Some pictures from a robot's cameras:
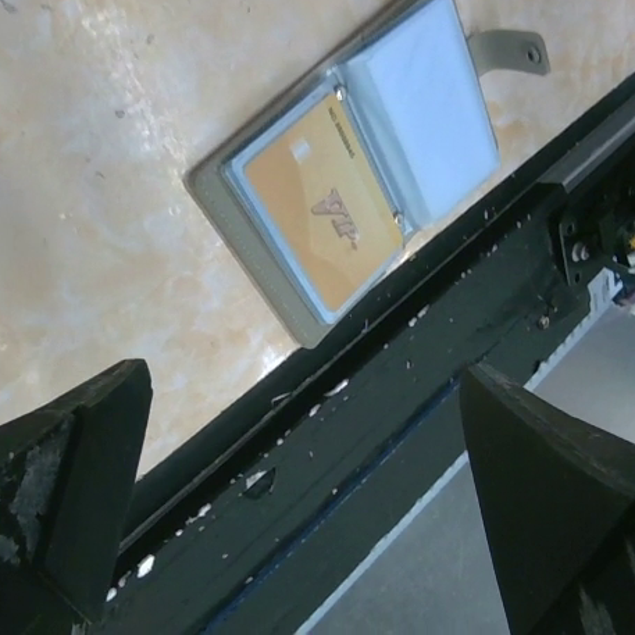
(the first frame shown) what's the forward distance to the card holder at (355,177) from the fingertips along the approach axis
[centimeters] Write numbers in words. fourteen centimetres
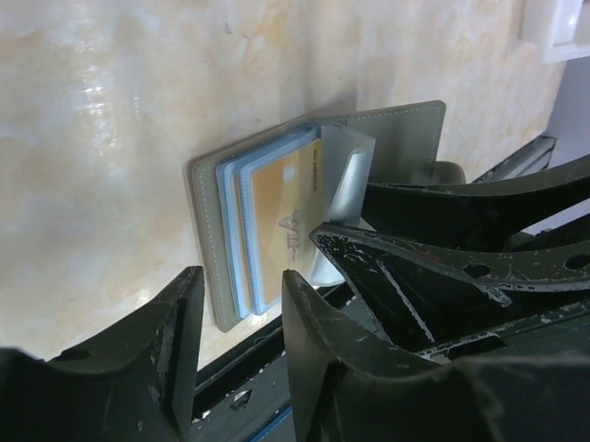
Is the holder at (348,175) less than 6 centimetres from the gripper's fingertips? no
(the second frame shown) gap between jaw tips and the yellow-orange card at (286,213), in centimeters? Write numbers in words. eight centimetres
